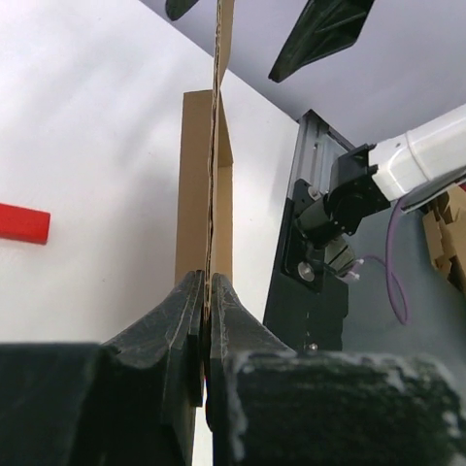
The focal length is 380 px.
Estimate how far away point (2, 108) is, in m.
0.397
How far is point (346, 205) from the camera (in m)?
0.481
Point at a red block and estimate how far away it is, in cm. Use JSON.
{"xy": [0, 220], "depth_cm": 32.9}
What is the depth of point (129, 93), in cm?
51.2
